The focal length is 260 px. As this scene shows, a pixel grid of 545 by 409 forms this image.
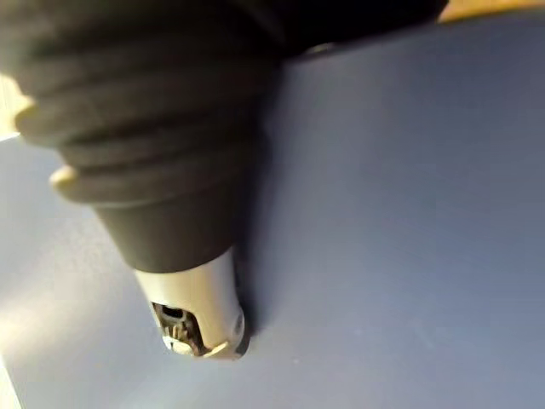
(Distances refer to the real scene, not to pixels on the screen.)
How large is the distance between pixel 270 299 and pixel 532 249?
0.242 ft

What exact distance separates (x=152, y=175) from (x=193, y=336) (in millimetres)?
55

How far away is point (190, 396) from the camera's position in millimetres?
122

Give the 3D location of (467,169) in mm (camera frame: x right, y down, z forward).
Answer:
(50, -11, 63)

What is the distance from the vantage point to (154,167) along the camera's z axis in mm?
60

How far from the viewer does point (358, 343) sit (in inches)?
3.28

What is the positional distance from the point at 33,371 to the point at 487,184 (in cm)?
25.1

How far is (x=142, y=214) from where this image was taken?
6.5 cm

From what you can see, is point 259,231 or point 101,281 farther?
point 101,281

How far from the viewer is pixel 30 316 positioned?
13.7 centimetres

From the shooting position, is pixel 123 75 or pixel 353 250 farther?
pixel 353 250

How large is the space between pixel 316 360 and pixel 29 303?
0.487 feet

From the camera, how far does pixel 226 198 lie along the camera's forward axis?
0.237 feet

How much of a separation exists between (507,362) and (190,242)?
0.095 metres

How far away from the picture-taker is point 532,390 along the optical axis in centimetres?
6.8

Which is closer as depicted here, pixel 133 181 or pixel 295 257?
pixel 133 181

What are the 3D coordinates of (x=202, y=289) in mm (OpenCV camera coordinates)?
(-19, 23, 79)

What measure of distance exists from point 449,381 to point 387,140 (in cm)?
7.5

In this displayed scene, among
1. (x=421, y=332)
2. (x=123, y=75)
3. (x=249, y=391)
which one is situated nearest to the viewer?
(x=123, y=75)

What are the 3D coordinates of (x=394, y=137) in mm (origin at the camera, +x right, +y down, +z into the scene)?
(34, -20, 67)

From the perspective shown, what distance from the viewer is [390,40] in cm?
6.2

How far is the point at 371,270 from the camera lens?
0.251ft

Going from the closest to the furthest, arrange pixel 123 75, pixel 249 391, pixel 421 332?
1. pixel 123 75
2. pixel 421 332
3. pixel 249 391
